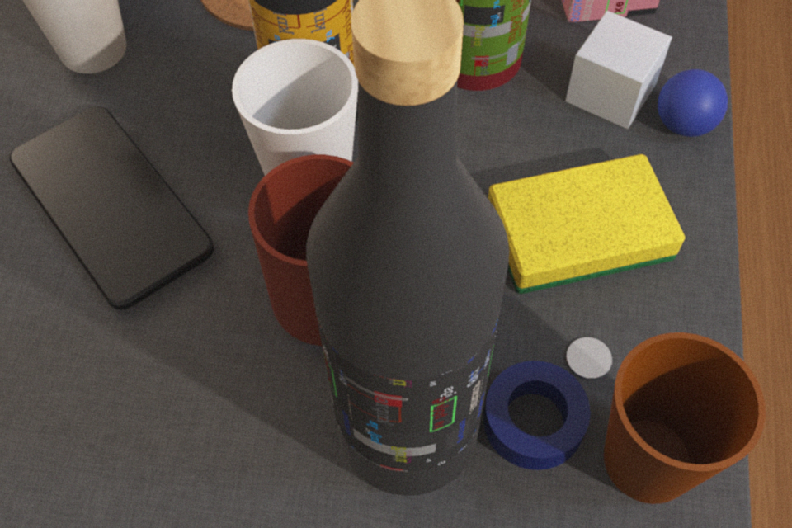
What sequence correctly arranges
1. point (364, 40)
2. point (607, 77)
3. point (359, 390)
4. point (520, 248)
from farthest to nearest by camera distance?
point (607, 77) > point (520, 248) > point (359, 390) > point (364, 40)

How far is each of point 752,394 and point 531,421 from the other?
124mm

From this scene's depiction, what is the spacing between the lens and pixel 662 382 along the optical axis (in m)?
0.468

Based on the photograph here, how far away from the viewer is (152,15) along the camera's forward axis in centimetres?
66.9

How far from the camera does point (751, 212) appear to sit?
1.581m

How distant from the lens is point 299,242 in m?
0.549

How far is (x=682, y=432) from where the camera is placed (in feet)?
1.611

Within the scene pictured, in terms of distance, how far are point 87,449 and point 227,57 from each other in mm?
291

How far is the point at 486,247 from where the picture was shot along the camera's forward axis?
1.057 feet

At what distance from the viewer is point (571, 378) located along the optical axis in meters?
0.497

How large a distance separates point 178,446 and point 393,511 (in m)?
0.123

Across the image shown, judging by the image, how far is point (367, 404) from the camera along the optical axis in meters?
0.388

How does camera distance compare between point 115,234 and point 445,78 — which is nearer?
point 445,78

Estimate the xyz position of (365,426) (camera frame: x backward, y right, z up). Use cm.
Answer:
(-41.2, -1.4, -7.3)

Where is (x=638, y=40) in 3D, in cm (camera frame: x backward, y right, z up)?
(-58.8, 15.5, 14.3)

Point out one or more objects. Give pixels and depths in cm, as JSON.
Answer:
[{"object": "cup", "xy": [680, 416], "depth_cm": 48.5}]

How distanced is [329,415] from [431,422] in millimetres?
123
